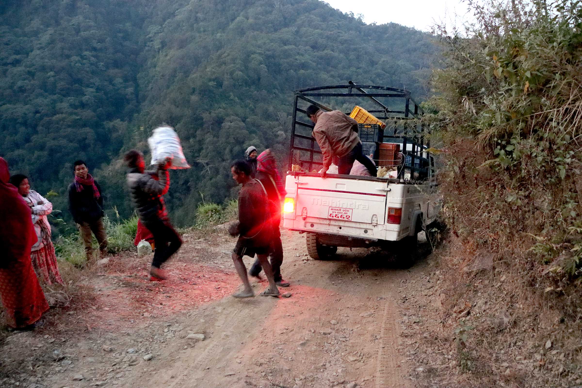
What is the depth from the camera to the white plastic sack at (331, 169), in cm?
687.9
